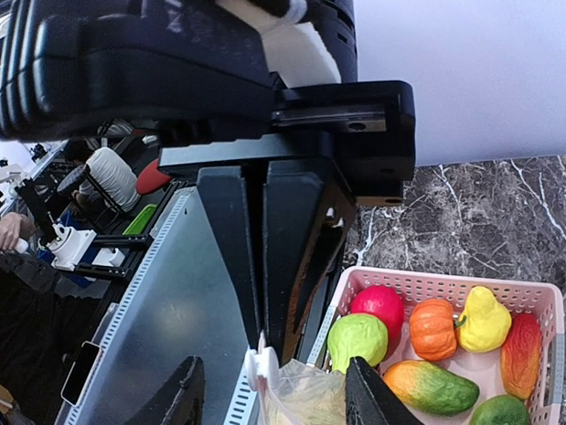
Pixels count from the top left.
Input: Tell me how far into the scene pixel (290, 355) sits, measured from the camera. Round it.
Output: 0.12 metres or so.
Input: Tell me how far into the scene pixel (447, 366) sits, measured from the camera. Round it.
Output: 0.33 metres or so.
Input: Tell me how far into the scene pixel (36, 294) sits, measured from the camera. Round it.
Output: 0.80 metres or so.
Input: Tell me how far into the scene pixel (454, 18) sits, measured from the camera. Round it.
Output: 0.42 metres or so.
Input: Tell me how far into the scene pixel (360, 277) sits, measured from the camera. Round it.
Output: 0.41 metres or so.
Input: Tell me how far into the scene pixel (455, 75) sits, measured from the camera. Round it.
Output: 0.49 metres or so.
